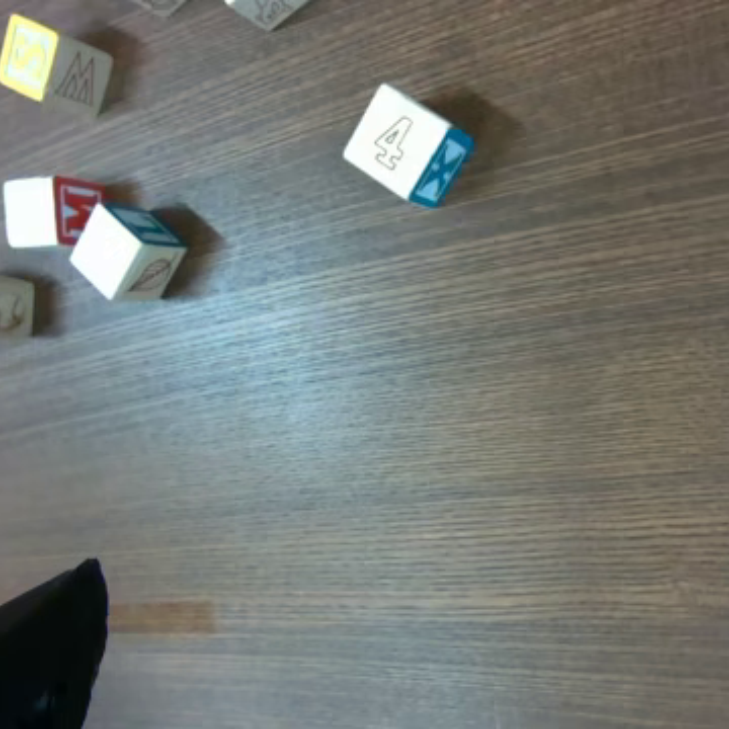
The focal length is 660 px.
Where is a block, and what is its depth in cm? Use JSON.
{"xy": [410, 148], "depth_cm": 22.7}
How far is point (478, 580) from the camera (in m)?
0.266
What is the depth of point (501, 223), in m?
0.249
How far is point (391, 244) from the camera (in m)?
0.265
